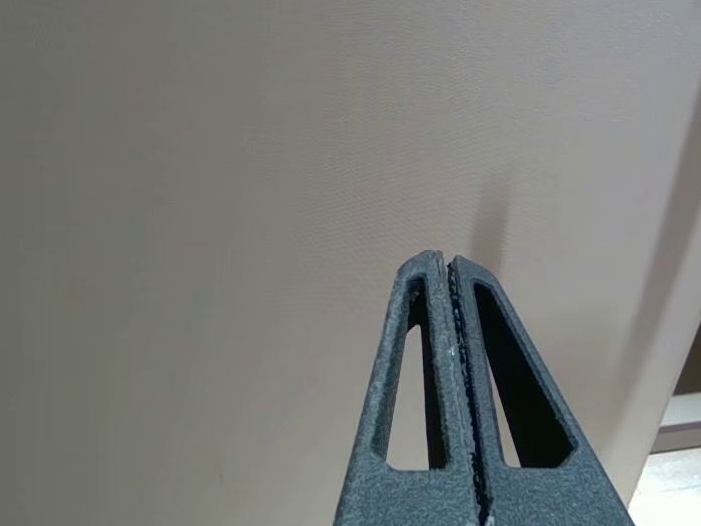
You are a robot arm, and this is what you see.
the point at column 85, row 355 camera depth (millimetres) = 542
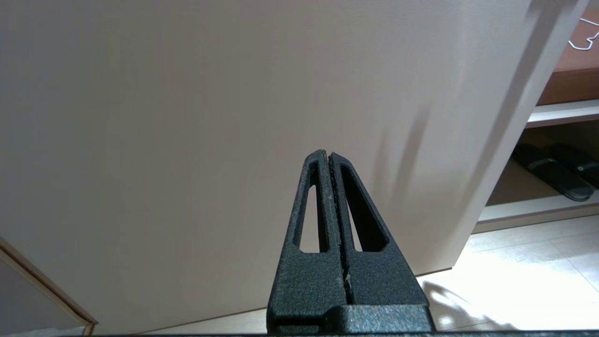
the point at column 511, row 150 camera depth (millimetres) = 599
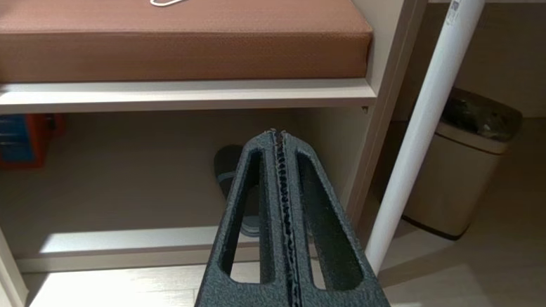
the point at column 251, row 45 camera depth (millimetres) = 729
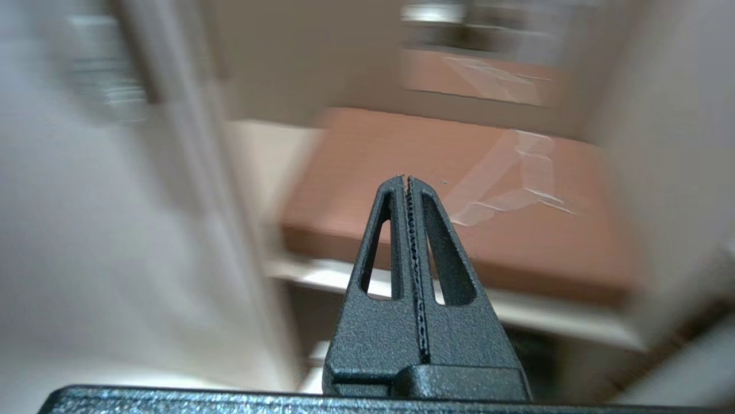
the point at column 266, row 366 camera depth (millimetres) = 832
